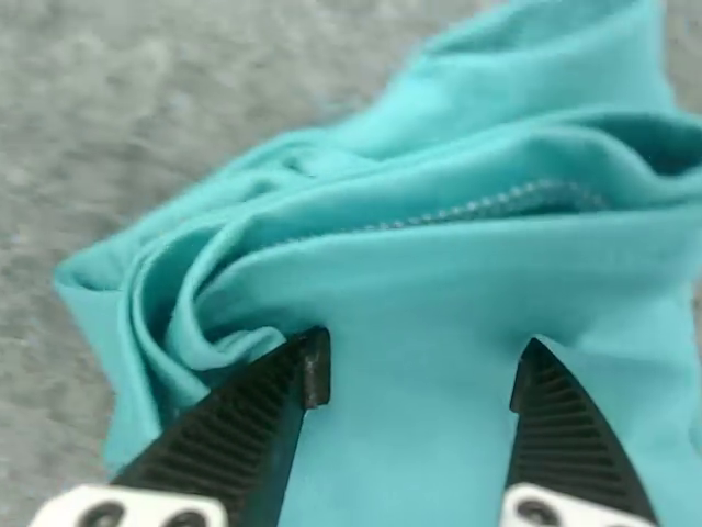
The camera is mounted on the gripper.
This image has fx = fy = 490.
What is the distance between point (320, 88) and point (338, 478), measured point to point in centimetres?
10.6 cm
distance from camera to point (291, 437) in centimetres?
10.4 cm
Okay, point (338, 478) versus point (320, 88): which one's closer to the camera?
Point (320, 88)
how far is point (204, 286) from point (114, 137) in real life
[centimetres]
4.1 cm
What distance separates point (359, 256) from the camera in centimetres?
9.7 cm
